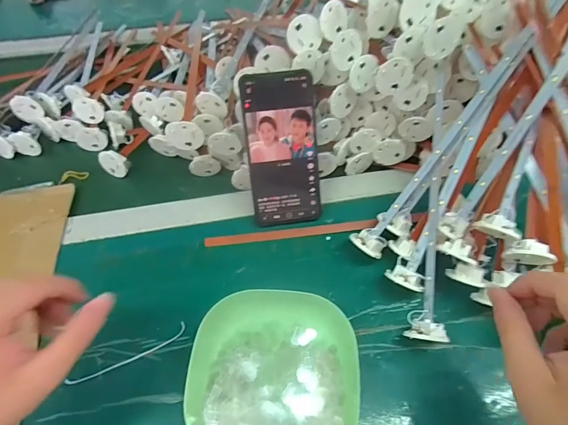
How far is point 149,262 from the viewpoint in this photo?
15.65 inches

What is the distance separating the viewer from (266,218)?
421 millimetres

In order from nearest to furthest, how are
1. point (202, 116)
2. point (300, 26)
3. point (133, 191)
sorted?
point (300, 26)
point (202, 116)
point (133, 191)

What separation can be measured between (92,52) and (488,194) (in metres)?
0.634

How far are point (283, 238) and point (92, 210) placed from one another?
0.239 meters

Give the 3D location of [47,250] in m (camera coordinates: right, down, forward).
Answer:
(-0.260, 0.042, 0.406)

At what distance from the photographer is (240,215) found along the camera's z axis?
0.441 m

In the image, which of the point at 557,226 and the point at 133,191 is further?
the point at 133,191

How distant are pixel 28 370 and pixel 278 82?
0.315m

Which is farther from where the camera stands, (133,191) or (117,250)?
(133,191)

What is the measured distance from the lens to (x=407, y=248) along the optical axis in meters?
0.379

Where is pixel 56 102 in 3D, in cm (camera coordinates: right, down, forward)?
(-31.5, -15.2, 51.0)

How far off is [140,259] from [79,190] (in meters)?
0.150

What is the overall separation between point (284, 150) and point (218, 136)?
80mm

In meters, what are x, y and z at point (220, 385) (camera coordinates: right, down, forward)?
(-0.056, 0.153, 0.324)

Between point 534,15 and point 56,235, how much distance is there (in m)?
0.527

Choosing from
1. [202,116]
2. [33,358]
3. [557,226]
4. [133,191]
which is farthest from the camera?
[133,191]

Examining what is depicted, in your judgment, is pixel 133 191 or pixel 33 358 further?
pixel 133 191

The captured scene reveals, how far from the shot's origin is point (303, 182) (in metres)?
0.413

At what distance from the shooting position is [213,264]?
400 mm

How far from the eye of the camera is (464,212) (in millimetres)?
357

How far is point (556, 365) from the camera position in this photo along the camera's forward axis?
0.703 ft

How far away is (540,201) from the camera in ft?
1.077
